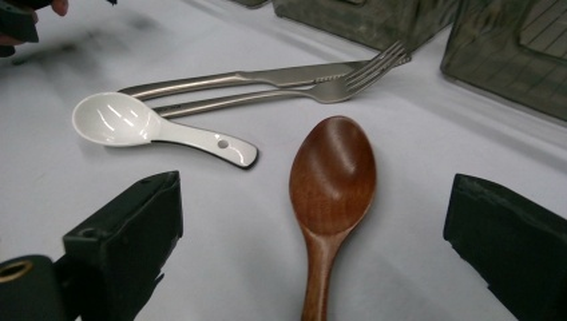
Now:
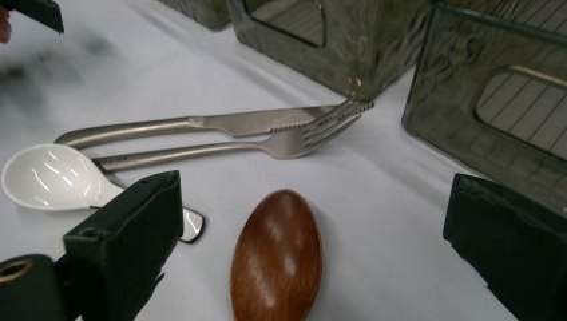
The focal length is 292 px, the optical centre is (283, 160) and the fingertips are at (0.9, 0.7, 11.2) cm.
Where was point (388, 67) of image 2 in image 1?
[425, 24]
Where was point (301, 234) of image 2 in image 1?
[354, 154]
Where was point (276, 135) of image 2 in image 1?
[320, 84]
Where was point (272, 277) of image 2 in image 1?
[328, 190]
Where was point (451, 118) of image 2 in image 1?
[492, 60]
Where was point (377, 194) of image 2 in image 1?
[421, 127]
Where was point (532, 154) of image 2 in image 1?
out of view
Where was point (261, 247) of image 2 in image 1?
[317, 164]
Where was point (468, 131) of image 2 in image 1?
[512, 68]
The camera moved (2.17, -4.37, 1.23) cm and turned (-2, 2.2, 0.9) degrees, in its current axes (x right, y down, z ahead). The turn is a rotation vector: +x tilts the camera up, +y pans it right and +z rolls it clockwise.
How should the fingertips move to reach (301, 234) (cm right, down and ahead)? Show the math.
In image 1: (354, 154)
Lens distortion: small
With the camera's turn undone = (354, 154) rotated by (2, -2.2, -0.9) degrees = (342, 143)
Parallax in y = 143 − 234 = -91 px
Pixels from centre = 143 − 160 = -17 px
Depth = (focal length × move down − pixels from centre × move ahead) ÷ parallax = (292 × (-4.37) − (-17) × 1.23) ÷ (-91) = (-1276.04 − (-20.91)) ÷ (-91) = -1255.13 ÷ (-91) = 13.8 cm
Right of the camera = (x − centre x) × depth ÷ focal length = (301 − 283) × 13.8 ÷ 292 = 0.9 cm
Down from the camera = (y − centre y) × depth ÷ focal length = (234 − 160) × 13.8 ÷ 292 = 3.5 cm
Offset = (right, down, depth) − fingertips = (0.9, 3.5, 13.8) − (0.9, 0.7, 11.2) = (0.0, 2.8, 2.6) cm
Between the fingers? no
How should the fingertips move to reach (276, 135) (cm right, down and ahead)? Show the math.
In image 1: (320, 84)
Lens distortion: small
With the camera's turn undone = (320, 84) rotated by (2, -2.2, -0.9) degrees = (308, 73)
Parallax in y = 73 − 135 = -62 px
Pixels from centre = 73 − 160 = -87 px
Depth = (focal length × move down − pixels from centre × move ahead) ÷ parallax = (292 × (-4.37) − (-87) × 1.23) ÷ (-62) = (-1276.04 − (-107.01)) ÷ (-62) = -1169.03 ÷ (-62) = 18.9 cm
Right of the camera = (x − centre x) × depth ÷ focal length = (276 − 283) × 18.9 ÷ 292 = -0.5 cm
Down from the camera = (y − centre y) × depth ÷ focal length = (135 − 160) × 18.9 ÷ 292 = -1.6 cm
Offset = (right, down, depth) − fingertips = (-0.5, -1.6, 18.9) − (0.9, 0.7, 11.2) = (-1.4, -2.3, 7.7) cm
Between the fingers? no
